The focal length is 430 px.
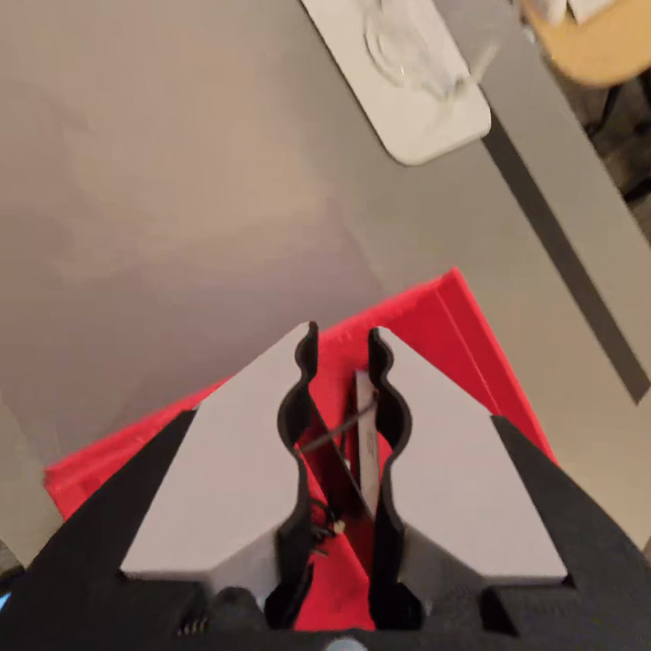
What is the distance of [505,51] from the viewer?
572 mm

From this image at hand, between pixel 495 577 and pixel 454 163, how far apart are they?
498mm

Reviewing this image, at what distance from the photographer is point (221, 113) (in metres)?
0.400

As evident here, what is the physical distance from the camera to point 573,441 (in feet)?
1.497

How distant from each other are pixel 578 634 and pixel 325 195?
402mm

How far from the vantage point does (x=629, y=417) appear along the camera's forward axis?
0.499 metres

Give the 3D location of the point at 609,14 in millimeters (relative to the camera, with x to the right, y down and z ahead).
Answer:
(203, -218, 323)

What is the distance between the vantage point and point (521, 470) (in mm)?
77

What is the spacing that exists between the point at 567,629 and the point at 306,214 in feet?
1.258

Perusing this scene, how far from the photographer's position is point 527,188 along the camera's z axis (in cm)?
52.8

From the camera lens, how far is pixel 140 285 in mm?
336

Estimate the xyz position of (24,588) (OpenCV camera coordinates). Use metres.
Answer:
(-0.042, 0.038, 0.059)

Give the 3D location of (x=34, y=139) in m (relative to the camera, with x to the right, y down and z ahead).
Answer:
(-0.208, -0.130, 0.337)

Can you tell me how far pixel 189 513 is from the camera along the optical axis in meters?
0.070

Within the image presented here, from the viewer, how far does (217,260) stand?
0.364 metres

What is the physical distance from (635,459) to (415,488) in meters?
0.561
